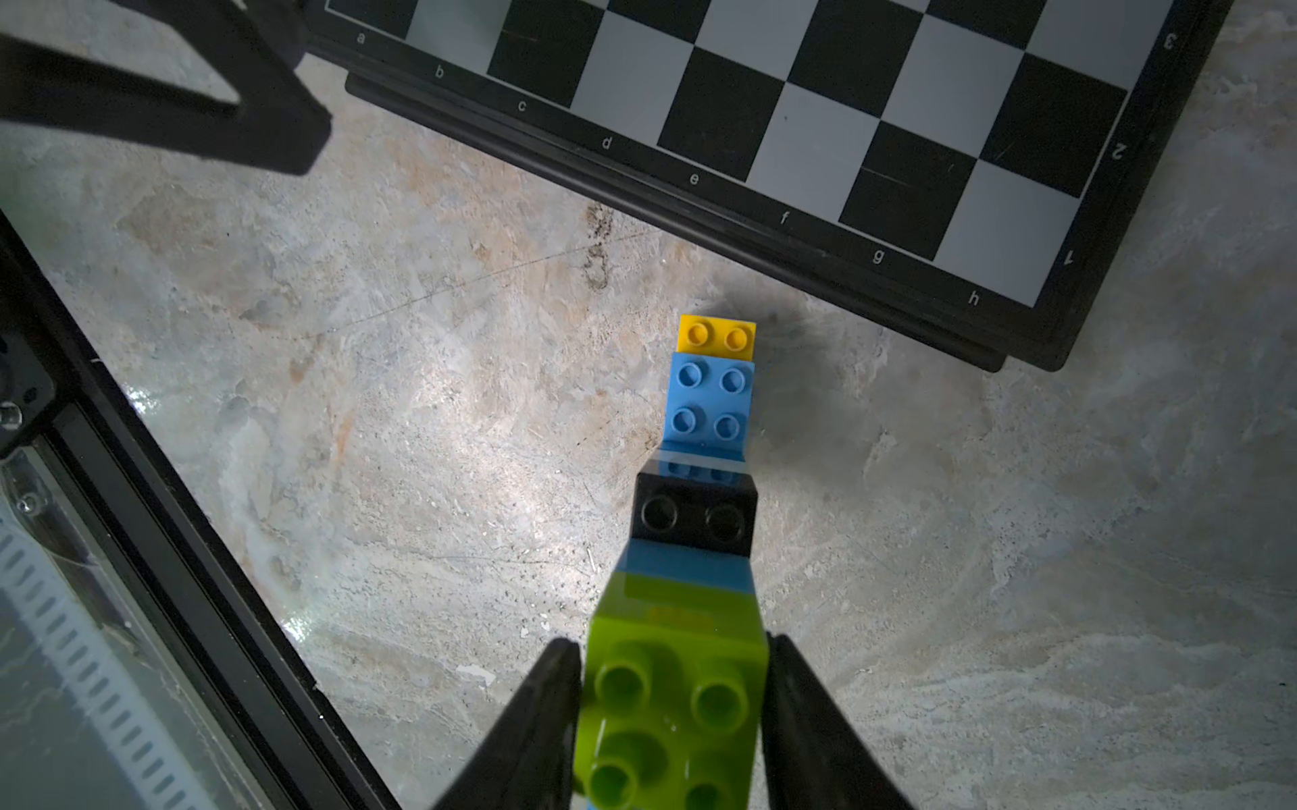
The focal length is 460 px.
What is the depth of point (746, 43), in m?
0.181
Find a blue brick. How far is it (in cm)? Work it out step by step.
Pixel: (709, 395)
Endpoints: (668, 401), (750, 412)
Apparent span = sqrt((750 - 668)^2 + (412 - 401)^2) = 83 px
True span: about 2.9 cm
Distance = focal length * true span / apparent span = 460 * 2.9 / 83 = 16.1 cm
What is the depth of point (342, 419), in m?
0.250
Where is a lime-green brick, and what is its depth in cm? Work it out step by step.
Pixel: (677, 656)
Endpoints: (583, 686), (760, 712)
Apparent span = sqrt((760 - 583)^2 + (712 - 686)^2) = 179 px
True span: about 3.2 cm
Distance = focal length * true span / apparent span = 460 * 3.2 / 179 = 8.2 cm
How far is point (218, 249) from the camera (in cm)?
24.9
